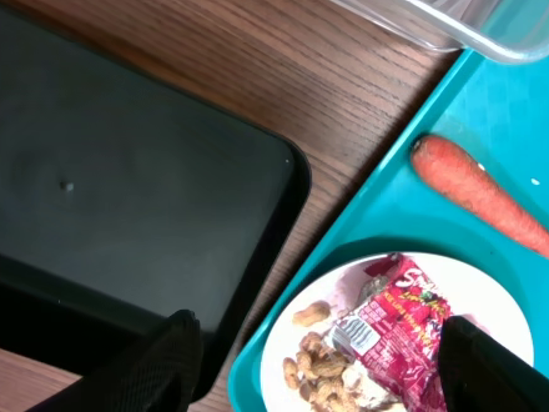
need to line the fingers up with the plate at column 479, row 300, which way, left or right?
1: right
2: left
Answer:
1
For the fingers to point straight at the red wrapper at column 388, row 332, how much horizontal and vertical travel is needed?
1: left by 0.043 m, up by 0.126 m
2: left by 0.043 m, down by 0.126 m
3: right by 0.043 m, up by 0.126 m
4: right by 0.043 m, down by 0.126 m
Answer:
4
How much approach distance remains between the fingertips and the plate at column 479, row 300?
1: 0.138 m
2: 0.068 m
Answer:
1
0.22 m forward along the gripper axis — would that still leave it short of the red wrapper at column 388, row 332?
1: Yes
2: No
Answer:
2
